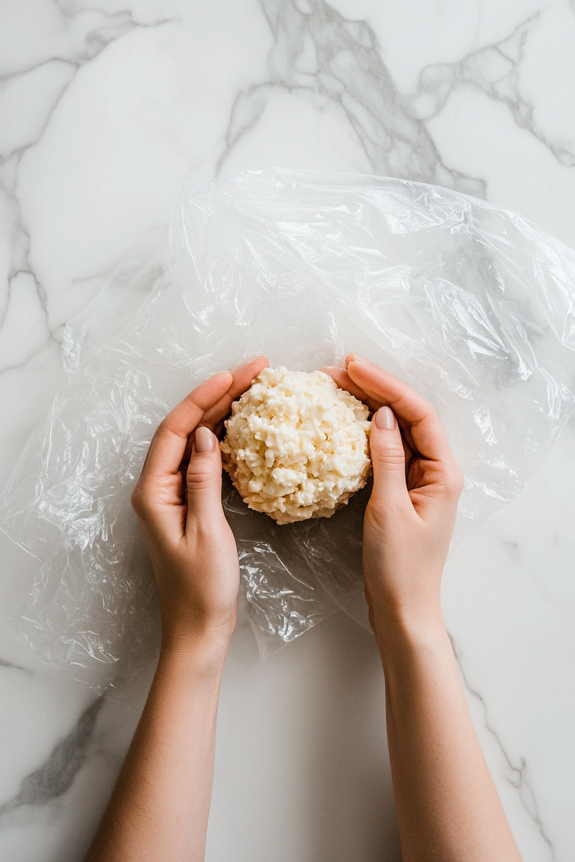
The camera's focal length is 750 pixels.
### I need the width of the cheese ball seen at (298, 446).
[a] 0.093 m [b] 0.047 m
a

### Quick one: depth of the cheese ball seen at (298, 446)?
[a] 0.713 m [b] 0.278 m [c] 0.174 m [d] 0.446 m
d

